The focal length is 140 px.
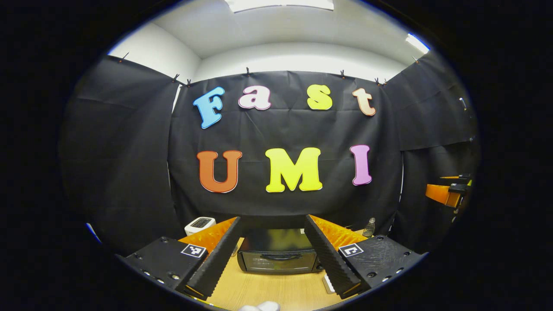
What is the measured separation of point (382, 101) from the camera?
71.4cm

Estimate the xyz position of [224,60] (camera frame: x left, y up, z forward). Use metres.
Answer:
(0.482, 1.074, 0.926)

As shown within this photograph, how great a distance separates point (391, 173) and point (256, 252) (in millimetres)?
892

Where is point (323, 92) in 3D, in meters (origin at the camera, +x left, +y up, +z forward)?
(-0.329, 0.517, 0.790)

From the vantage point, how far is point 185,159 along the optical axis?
2.473 feet

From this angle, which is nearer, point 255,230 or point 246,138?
point 255,230

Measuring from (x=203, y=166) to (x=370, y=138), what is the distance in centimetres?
107.9

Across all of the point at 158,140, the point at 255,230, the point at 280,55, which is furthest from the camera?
the point at 280,55

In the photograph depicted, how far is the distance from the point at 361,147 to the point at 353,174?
0.205 metres

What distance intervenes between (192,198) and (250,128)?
0.618m

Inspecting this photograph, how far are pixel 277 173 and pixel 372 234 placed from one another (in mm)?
620

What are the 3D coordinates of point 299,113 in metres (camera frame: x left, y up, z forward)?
(-0.145, 0.309, 0.771)

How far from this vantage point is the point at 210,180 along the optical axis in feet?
2.461

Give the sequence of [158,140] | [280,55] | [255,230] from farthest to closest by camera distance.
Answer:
[280,55] → [158,140] → [255,230]

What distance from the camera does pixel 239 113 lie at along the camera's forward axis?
775 mm

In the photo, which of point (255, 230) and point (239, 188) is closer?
point (255, 230)

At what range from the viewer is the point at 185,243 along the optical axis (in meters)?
0.064

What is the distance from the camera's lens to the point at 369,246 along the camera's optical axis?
56mm

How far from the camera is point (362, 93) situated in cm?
75.9

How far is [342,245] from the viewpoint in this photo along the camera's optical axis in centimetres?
7.3

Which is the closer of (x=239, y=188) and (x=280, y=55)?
(x=239, y=188)

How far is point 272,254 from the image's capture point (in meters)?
0.336

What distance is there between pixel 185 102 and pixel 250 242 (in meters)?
1.086
